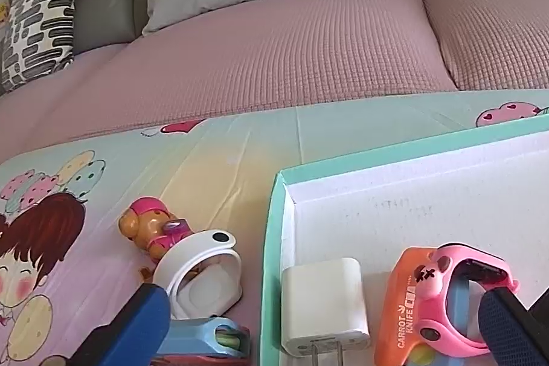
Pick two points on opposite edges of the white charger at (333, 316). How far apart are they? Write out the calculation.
True size ≈ 4.1 cm
Edge pixels: (280, 324), (366, 312)
Size in pixels = √((366 - 280)² + (324 - 312)²) = 87 px
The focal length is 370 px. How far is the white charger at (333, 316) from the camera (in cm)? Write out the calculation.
Depth = focal length · true size / size in pixels = 370 · 4.1 / 87 = 17.4 cm
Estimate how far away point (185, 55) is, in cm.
56.4
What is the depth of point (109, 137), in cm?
42.2
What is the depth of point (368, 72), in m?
0.412
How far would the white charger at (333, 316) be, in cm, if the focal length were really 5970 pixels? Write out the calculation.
Depth = focal length · true size / size in pixels = 5970 · 4.1 / 87 = 281.3 cm
